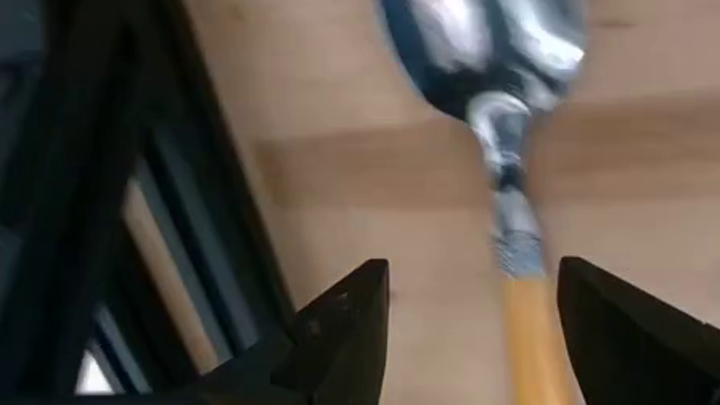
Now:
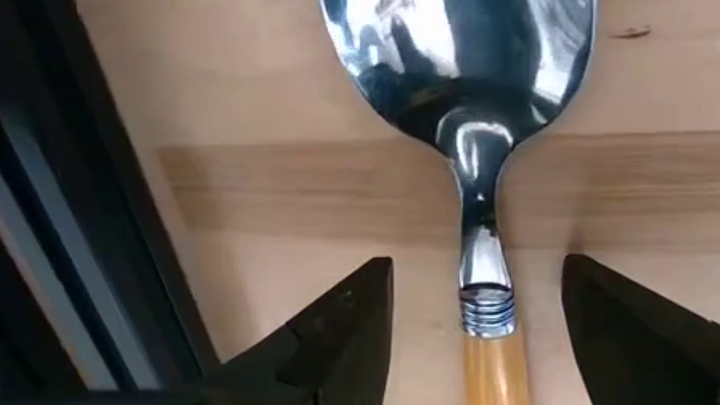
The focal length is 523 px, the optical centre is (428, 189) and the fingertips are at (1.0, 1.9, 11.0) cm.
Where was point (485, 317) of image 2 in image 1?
[520, 262]
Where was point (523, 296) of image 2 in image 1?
[551, 244]
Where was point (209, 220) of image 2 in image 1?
[291, 200]
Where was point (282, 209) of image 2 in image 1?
[349, 185]
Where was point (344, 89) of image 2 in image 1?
[398, 82]
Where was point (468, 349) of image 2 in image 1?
[506, 290]
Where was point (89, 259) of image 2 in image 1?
[212, 239]
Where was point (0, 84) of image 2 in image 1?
[153, 97]
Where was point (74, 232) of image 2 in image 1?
[204, 217]
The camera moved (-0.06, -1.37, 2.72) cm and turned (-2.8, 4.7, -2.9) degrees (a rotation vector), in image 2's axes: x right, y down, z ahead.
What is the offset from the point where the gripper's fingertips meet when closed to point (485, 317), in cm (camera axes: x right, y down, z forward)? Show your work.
Same point in image 1: (520, 262)
Lens distortion: small
With the camera's turn undone = (520, 262) rotated by (2.8, -4.7, 2.9) degrees = (473, 239)
Parallax in y = 239 - 317 = -78 px
Pixels from centre = 239 - 189 = 50 px
Depth = (focal length * move down - pixels from centre * move ahead) / parallax = (523 * (-1.37) - 50 * 2.72) / (-78) = (-716.51 - 136) / (-78) = -852.51 / (-78) = 10.9 cm
Right of the camera = (x - centre x) * depth / focal length = (485 - 428) * 10.9 / 523 = 1.2 cm
Down from the camera = (y - centre y) * depth / focal length = (317 - 189) * 10.9 / 523 = 2.7 cm
Offset = (right, down, depth) - fingertips = (1.2, 2.7, 10.9) - (1.0, 1.9, 11.0) = (0.2, 0.8, -0.1) cm
Between the fingers? yes
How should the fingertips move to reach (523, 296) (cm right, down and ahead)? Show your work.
Same point in image 1: (551, 244)
Lens distortion: small
With the camera's turn undone = (551, 244) rotated by (2.8, -4.7, 2.9) degrees = (504, 223)
Parallax in y = 223 - 296 = -73 px
Pixels from centre = 223 - 189 = 34 px
Depth = (focal length * move down - pixels from centre * move ahead) / parallax = (523 * (-1.37) - 34 * 2.72) / (-73) = (-716.51 - 92.48) / (-73) = -808.99 / (-73) = 11.1 cm
Right of the camera = (x - centre x) * depth / focal length = (523 - 428) * 11.1 / 523 = 2.0 cm
Down from the camera = (y - centre y) * depth / focal length = (296 - 189) * 11.1 / 523 = 2.3 cm
Offset = (right, down, depth) - fingertips = (2.0, 2.3, 11.1) - (1.0, 1.9, 11.0) = (1.0, 0.4, 0.1) cm
Between the fingers? yes
